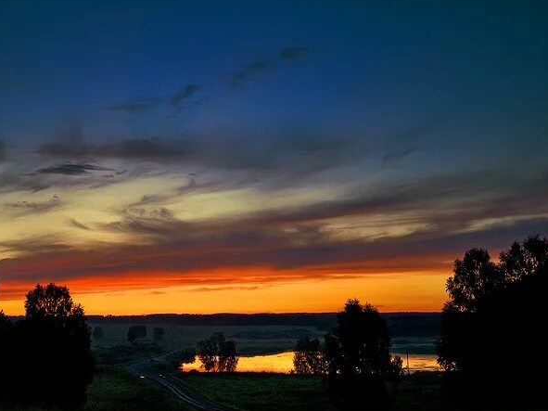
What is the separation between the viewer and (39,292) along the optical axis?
6056 centimetres

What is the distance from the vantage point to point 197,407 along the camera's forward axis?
242ft

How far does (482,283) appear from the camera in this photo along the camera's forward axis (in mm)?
63878

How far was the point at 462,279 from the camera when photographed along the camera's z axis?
65010 mm

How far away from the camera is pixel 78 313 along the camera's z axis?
5917 cm
